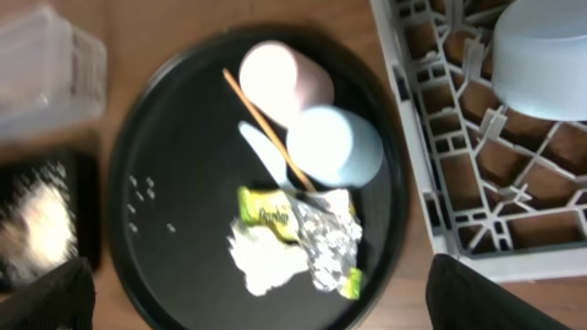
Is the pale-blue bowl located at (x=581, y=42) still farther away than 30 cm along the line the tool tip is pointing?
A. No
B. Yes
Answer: A
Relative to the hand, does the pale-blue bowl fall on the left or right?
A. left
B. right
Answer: B
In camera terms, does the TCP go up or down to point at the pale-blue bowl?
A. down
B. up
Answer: B
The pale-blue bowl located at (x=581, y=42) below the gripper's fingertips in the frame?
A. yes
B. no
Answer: B
